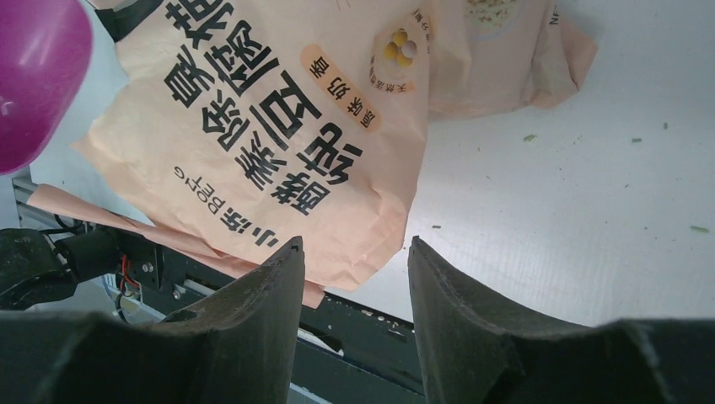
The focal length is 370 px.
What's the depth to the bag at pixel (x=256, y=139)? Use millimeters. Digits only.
174
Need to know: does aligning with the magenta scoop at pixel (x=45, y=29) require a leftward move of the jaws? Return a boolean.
True
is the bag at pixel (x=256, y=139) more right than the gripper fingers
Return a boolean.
False
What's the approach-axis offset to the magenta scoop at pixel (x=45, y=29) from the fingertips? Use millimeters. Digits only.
126
